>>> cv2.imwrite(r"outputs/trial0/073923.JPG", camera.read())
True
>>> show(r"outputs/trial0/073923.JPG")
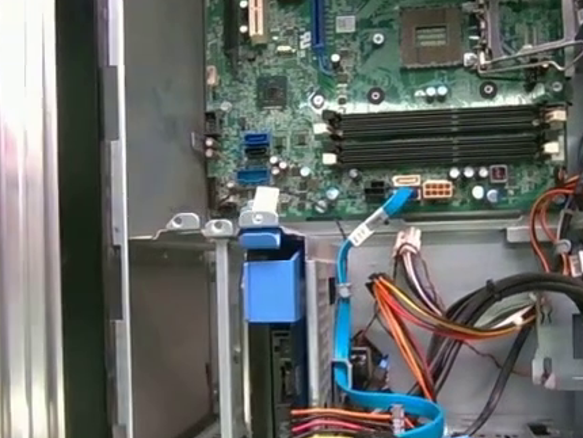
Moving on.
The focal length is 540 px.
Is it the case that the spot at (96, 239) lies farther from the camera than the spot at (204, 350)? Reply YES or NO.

NO

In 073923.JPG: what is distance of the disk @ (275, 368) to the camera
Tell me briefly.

I'd say 23.4 centimeters.

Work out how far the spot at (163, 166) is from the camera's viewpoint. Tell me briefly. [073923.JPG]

That's 33.6 centimeters.

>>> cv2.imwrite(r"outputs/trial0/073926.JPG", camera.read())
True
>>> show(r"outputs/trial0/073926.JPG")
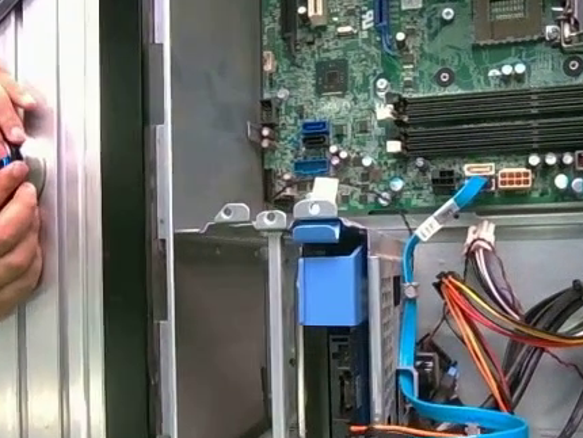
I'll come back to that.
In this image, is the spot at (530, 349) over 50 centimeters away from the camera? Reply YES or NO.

NO

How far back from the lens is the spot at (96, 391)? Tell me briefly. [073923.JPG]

It's 22.9 centimeters away.

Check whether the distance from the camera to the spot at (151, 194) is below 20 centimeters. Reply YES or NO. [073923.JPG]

NO

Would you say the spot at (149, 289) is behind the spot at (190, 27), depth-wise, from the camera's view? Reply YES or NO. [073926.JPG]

NO

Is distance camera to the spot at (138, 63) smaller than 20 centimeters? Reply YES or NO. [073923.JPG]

NO

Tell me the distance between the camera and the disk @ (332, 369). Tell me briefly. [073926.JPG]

It's 20.5 centimeters away.

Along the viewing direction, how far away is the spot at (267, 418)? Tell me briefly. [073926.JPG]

I'd estimate 35.6 centimeters.

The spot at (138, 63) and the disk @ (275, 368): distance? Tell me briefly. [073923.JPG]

Straight line: 18.9 centimeters.

